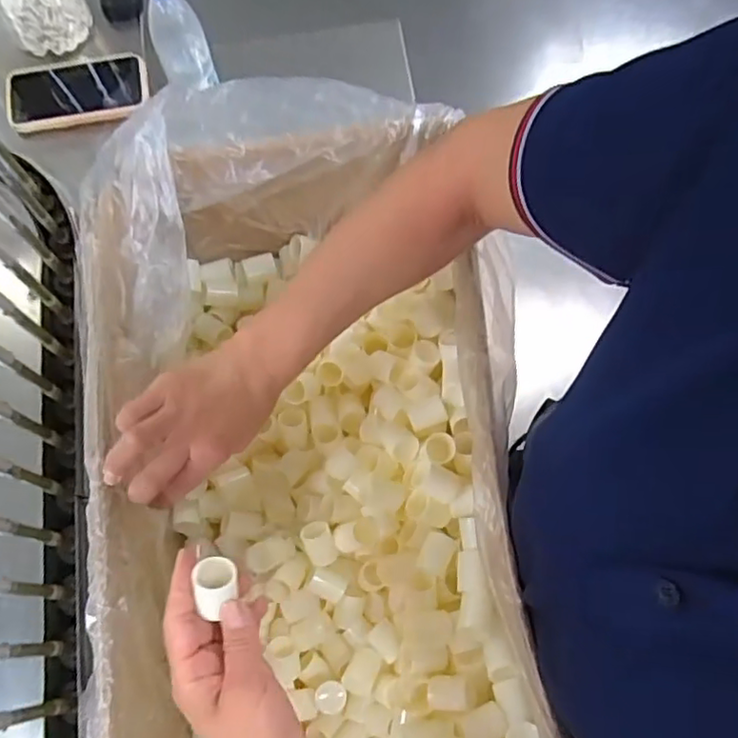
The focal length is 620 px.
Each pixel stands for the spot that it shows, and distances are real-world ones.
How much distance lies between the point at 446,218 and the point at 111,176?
293 millimetres

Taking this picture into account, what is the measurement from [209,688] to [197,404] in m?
0.20

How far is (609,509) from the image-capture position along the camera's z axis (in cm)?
25.1

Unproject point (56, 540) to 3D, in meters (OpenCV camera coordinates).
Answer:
(-0.296, 0.165, 0.571)

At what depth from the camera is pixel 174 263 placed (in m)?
0.55

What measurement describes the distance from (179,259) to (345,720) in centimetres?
43.2

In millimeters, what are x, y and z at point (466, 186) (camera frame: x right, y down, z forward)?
(64, -115, 423)

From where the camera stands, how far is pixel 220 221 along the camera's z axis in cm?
62.8

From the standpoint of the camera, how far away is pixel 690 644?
8.27 inches

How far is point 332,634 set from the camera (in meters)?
0.55

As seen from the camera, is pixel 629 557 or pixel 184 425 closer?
pixel 629 557

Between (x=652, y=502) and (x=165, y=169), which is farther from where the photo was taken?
(x=165, y=169)

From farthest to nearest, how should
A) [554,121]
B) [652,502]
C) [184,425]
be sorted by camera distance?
[184,425] > [554,121] > [652,502]

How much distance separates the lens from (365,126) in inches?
21.64

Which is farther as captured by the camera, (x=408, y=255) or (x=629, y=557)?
(x=408, y=255)

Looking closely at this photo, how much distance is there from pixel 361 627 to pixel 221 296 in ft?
1.21

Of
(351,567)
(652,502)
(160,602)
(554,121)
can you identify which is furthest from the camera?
(351,567)

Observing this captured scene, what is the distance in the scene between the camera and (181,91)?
0.57 m

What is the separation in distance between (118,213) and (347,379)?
243 millimetres

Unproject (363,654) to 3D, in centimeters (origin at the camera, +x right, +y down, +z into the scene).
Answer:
(-0.5, 25.8, 52.0)

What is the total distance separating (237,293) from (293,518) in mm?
249

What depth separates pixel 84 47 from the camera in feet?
2.75

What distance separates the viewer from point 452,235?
45.0 centimetres
